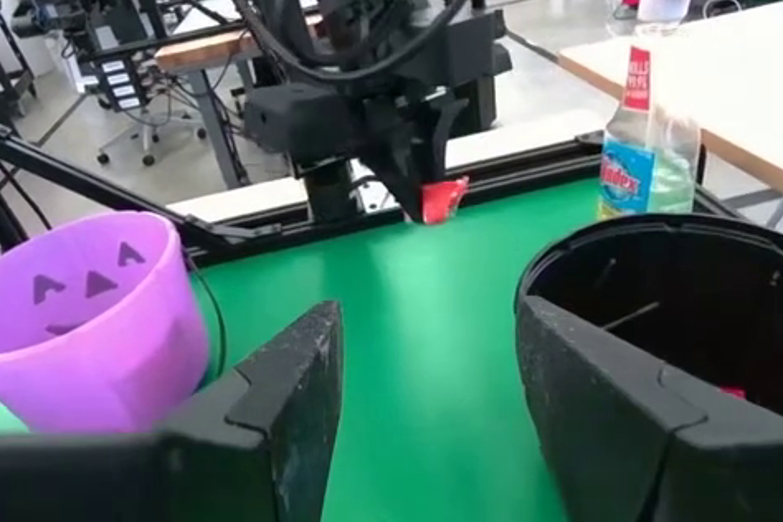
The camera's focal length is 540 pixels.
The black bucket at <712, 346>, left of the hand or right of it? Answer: right
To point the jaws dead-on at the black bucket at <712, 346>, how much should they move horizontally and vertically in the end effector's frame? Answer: right by 213 mm, then down by 136 mm
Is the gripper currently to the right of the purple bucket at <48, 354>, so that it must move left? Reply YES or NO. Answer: YES
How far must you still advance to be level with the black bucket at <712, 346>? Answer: approx. 210 mm
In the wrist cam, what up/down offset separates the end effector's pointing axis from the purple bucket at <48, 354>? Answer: down by 131 mm
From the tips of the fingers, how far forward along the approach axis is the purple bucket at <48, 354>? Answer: approx. 193 mm
